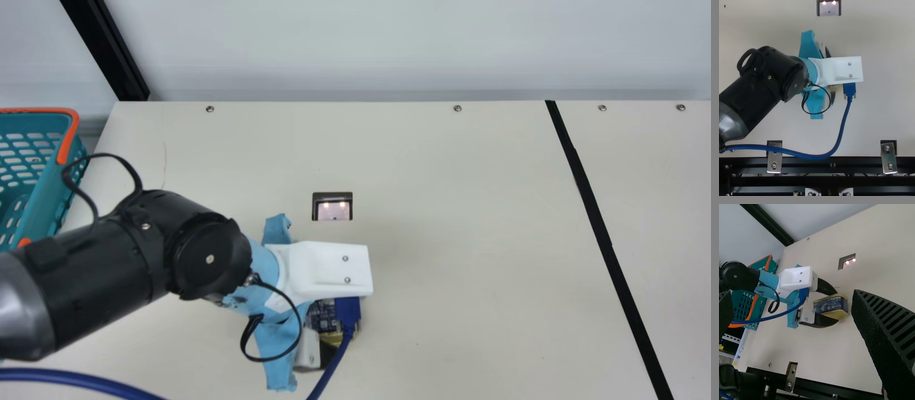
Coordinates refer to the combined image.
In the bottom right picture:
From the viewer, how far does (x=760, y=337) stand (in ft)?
2.333

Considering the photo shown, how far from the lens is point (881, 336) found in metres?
0.085

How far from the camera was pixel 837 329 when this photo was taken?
50.7 cm

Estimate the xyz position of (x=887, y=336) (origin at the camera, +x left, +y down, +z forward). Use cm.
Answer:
(-3.0, 1.5, 8.0)

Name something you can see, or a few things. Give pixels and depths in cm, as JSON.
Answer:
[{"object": "can", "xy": [831, 306], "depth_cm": 48.5}]

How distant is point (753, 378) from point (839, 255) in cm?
50.8

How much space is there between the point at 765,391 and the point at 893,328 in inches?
23.76

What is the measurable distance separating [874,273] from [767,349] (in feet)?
1.471

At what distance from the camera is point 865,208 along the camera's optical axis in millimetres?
707

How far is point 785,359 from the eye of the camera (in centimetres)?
57.7

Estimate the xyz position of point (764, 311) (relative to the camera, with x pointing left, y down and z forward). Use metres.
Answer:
(0.232, 0.042, 0.778)

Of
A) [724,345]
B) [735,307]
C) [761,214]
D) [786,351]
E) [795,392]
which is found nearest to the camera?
[795,392]

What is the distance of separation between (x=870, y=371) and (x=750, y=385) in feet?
1.226

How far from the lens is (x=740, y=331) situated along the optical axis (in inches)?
53.87

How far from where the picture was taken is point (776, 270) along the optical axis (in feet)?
2.899

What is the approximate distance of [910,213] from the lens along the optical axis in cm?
53.3

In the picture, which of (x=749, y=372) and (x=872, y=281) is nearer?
(x=872, y=281)

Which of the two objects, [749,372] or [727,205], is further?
[727,205]
